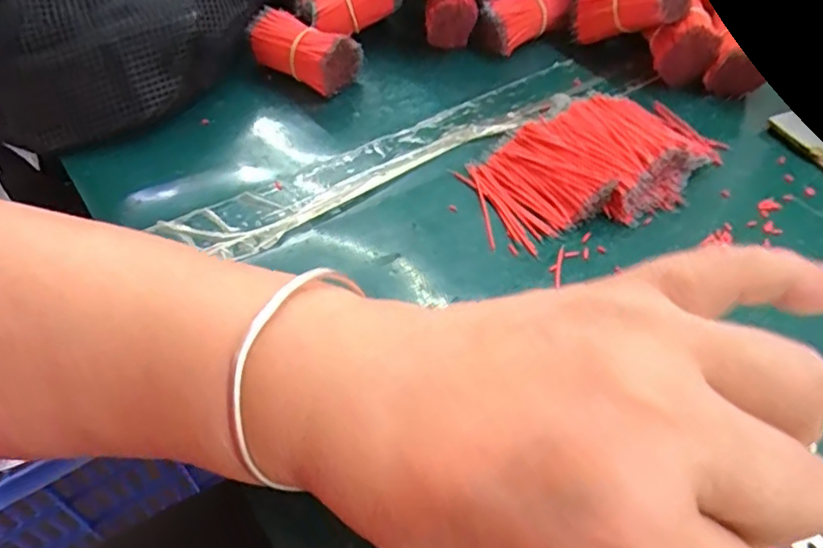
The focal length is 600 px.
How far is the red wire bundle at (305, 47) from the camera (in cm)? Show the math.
Opposite edges: (249, 30), (357, 76)
Real size ≈ 7.6 cm
Size in the image = √((357 - 249)² + (76 - 30)²) = 117 px
Distance from the camera = focal length · real size / size in the image = 600 · 7.6 / 117 = 39.0 cm
